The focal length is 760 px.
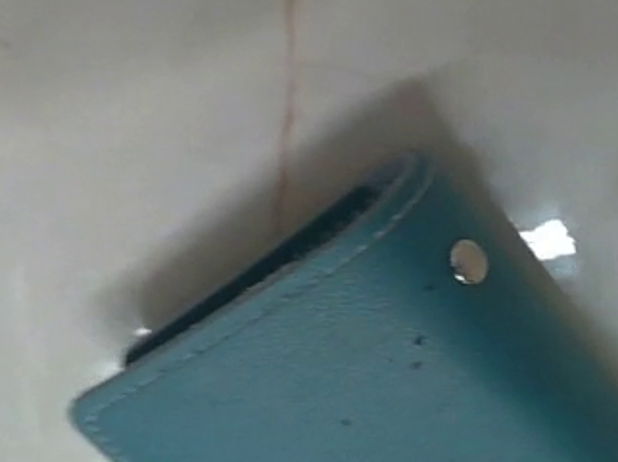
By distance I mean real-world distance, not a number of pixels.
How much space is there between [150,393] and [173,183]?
35mm

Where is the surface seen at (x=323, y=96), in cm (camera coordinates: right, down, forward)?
(0.2, -2.1, 11.7)

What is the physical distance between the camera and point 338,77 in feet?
0.377

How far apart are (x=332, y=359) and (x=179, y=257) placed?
0.036m

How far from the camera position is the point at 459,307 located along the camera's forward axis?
0.110 m

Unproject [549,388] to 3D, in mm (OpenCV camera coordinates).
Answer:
(36, 23, 117)

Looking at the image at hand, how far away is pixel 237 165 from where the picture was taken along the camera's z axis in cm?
12.6

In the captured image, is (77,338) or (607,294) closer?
(607,294)

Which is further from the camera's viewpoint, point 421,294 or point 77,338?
point 77,338

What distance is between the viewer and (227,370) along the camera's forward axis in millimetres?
122

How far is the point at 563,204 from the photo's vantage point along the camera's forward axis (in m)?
0.118

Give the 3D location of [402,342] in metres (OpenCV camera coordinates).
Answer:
(0.014, 0.016, 0.113)

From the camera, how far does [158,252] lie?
0.448 ft

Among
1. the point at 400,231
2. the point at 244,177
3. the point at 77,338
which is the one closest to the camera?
the point at 400,231

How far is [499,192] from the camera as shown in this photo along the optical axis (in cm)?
11.9

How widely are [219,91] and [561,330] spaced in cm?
6.6

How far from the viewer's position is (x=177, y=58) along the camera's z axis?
11.8 centimetres

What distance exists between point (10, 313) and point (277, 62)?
7.7 cm

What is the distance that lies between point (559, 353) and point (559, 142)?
3.3 cm

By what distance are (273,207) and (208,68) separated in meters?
0.026

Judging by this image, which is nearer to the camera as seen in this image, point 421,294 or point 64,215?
point 421,294

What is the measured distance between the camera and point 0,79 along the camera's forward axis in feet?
0.415

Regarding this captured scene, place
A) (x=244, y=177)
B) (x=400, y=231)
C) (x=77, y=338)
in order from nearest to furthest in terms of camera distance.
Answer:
(x=400, y=231)
(x=244, y=177)
(x=77, y=338)
